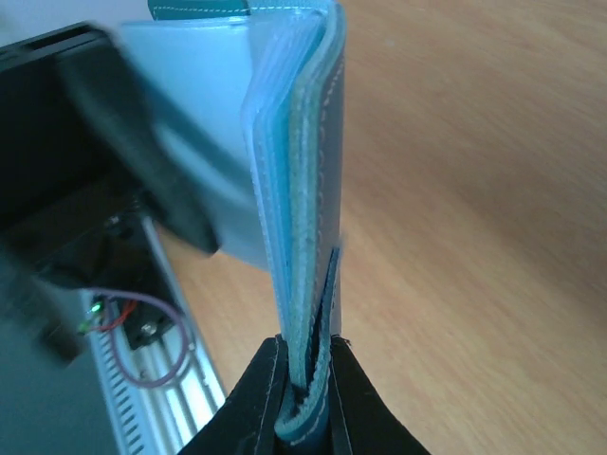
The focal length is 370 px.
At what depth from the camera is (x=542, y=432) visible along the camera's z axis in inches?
10.55

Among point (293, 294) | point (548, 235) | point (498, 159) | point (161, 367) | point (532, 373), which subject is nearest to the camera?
point (293, 294)

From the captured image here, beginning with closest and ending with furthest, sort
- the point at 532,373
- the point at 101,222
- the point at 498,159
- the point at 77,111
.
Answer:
the point at 77,111
the point at 101,222
the point at 532,373
the point at 498,159

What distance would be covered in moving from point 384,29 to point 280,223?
49.7cm

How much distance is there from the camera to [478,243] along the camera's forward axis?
0.336 meters

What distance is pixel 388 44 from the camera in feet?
1.546

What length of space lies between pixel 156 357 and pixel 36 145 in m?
0.345

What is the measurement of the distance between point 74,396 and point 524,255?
50.7 centimetres

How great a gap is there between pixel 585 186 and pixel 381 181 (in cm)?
18.0

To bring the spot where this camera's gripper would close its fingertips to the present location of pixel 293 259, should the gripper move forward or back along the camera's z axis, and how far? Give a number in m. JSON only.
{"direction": "back", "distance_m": 0.019}

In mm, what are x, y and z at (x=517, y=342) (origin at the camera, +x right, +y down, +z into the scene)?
(173, 94, 296)

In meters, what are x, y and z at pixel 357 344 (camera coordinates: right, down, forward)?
(0.052, 0.110, 0.342)

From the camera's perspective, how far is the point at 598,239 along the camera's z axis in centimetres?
30.2

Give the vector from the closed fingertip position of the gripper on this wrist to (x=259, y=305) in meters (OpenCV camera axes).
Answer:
(-0.044, 0.052, 0.300)

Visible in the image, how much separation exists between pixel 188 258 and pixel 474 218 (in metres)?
0.323

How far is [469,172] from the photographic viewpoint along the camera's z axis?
36.6 centimetres

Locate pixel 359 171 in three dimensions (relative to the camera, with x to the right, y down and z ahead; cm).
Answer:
(6.5, -5.9, 41.3)

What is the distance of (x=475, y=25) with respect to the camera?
17.01 inches

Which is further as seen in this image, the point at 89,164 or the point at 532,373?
the point at 532,373

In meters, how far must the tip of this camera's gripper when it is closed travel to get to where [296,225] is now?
0.040

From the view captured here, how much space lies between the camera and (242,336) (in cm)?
38.9

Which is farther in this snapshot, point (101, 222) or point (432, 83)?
point (432, 83)

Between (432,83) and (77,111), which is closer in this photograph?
(77,111)

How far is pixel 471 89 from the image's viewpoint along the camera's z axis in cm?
40.0

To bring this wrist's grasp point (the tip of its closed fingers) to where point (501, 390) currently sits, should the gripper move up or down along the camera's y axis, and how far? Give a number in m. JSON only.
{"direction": "down", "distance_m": 0.095}

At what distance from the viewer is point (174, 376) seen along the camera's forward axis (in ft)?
1.306

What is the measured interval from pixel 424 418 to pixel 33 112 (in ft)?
1.060
